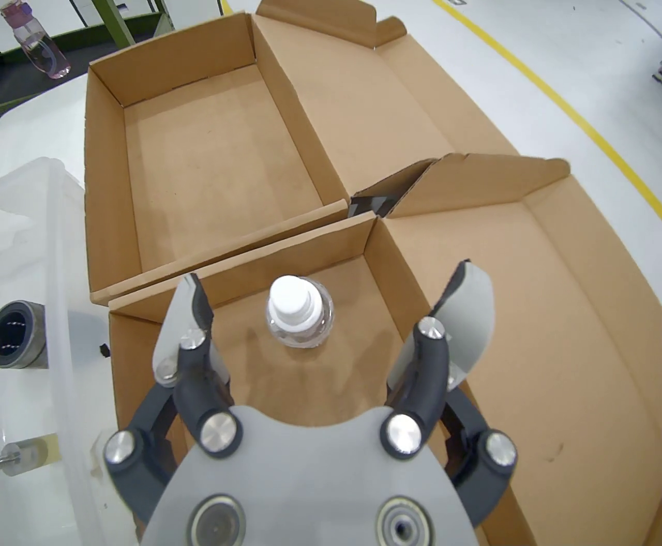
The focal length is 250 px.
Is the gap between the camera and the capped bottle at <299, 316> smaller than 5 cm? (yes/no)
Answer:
no
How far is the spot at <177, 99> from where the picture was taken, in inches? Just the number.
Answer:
13.2
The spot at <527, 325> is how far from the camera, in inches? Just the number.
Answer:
7.3
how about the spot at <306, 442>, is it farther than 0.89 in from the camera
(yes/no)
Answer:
yes
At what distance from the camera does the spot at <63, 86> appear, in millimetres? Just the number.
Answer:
370
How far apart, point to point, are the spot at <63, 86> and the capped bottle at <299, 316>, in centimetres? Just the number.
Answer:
59.5
